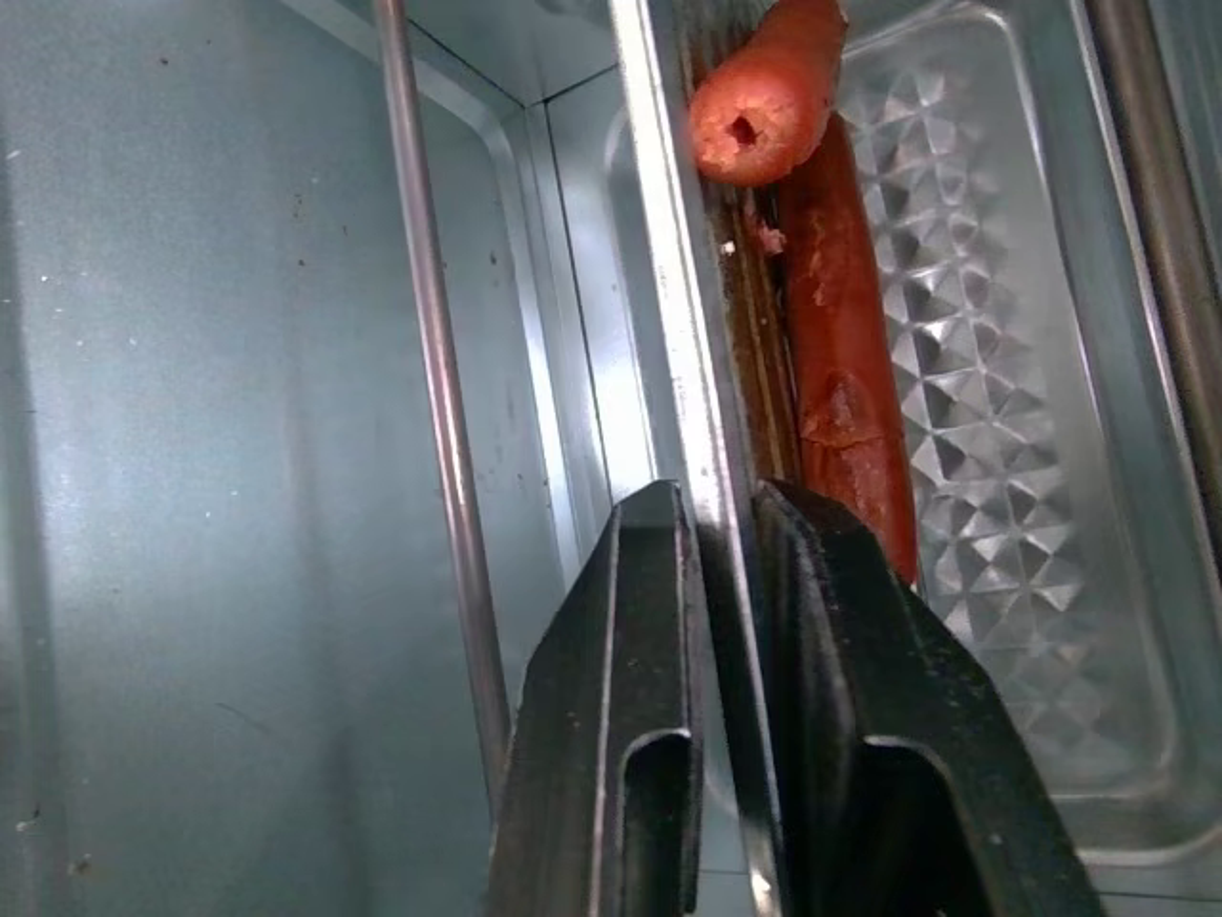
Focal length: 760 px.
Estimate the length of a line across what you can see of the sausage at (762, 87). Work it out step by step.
Real size ~ 1.8 cm
Edge pixels: (709, 77), (831, 102)
Size in the image = sqrt((831 - 709)**2 + (102 - 77)**2) = 125 px
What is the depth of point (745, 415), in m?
0.10
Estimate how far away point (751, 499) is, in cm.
8.9
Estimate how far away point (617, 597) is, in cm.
7.2
